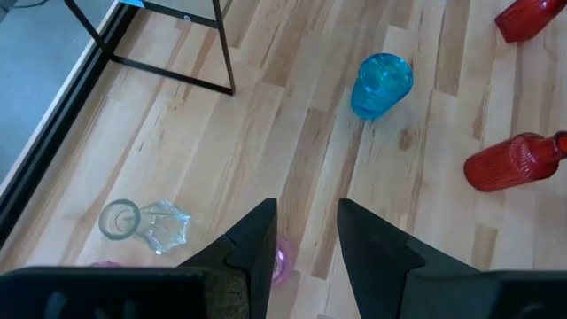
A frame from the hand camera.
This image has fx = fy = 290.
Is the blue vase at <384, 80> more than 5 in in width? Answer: nope
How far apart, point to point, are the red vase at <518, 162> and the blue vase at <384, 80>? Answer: ~7.2 in
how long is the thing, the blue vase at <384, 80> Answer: 3.9 in, roughly.
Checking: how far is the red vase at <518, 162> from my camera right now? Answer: Maybe 13.1 in.
